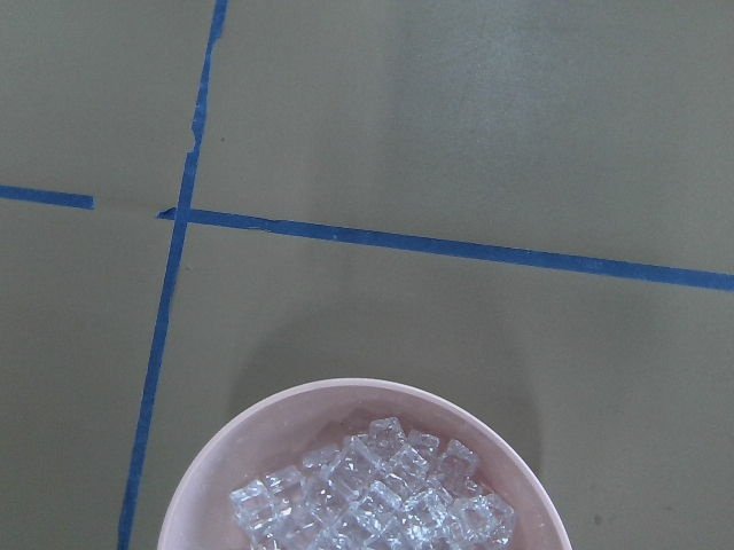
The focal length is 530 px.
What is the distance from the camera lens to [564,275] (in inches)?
13.31

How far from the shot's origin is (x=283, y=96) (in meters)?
0.379

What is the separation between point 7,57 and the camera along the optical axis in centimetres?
42.0

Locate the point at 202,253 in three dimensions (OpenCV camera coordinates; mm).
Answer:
(-118, -14, 377)

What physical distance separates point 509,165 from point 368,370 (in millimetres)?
165

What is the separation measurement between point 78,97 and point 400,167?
0.839 ft

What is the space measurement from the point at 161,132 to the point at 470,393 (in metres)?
0.289

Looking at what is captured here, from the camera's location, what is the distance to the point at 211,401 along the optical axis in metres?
0.365

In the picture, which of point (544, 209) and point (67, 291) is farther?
point (67, 291)

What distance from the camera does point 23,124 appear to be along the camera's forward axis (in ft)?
1.347

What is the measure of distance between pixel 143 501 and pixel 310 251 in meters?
0.207

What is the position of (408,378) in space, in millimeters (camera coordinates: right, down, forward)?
(26, 69, 346)

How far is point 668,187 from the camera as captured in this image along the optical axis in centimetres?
33.4

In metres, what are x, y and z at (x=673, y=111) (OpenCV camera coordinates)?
(0.195, -0.103, 0.338)

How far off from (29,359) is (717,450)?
467mm

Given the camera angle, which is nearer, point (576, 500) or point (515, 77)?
point (576, 500)

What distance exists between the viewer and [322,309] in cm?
36.0

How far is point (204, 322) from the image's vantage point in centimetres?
37.2

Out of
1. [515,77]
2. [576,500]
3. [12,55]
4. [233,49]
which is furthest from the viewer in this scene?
[12,55]

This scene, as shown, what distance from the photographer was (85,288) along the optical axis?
1.275 ft

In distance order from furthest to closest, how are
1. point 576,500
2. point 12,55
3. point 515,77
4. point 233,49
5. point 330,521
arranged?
point 12,55 → point 233,49 → point 515,77 → point 576,500 → point 330,521

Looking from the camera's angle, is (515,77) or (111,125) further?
(111,125)

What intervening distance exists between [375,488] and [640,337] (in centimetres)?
18.6
